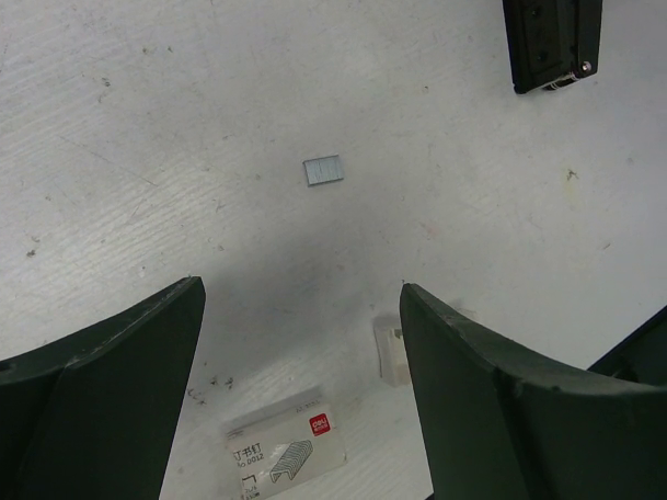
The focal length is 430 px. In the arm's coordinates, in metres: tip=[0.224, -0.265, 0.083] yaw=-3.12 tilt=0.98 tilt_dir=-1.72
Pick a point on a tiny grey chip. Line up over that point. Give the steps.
Tiny grey chip: pixel (324, 170)
Where the gripper would land: (272, 285)
Error right in the picture ≈ 0.025 m
Error up in the picture ≈ 0.058 m
Picture right, in the arm's axes = (cos(yaw), sin(yaw)) = (cos(-3.12), sin(-3.12)) = (-1.000, -0.022)
Picture up, in the arm's axes = (-sin(yaw), cos(yaw)) = (0.022, -1.000)
Move = error right · picture right + error up · picture up = 0.025 · (-1.000, -0.022) + 0.058 · (0.022, -1.000) = (-0.024, -0.059) m
New position = tip + move = (0.224, -0.265) + (-0.024, -0.059) = (0.200, -0.324) m
Length of the move = √((-0.024)² + (-0.059)²) = 0.064 m
Lined up already (within 0.02 m)? 0.064 ≥ 0.02, so no
